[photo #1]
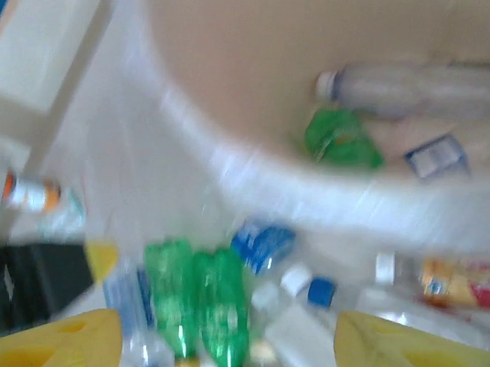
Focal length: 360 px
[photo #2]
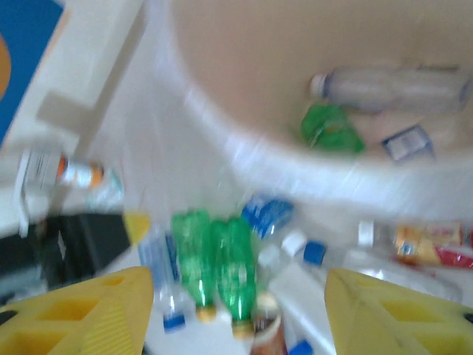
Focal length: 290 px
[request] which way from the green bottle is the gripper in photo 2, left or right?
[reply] left
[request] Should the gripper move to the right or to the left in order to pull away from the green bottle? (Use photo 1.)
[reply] left
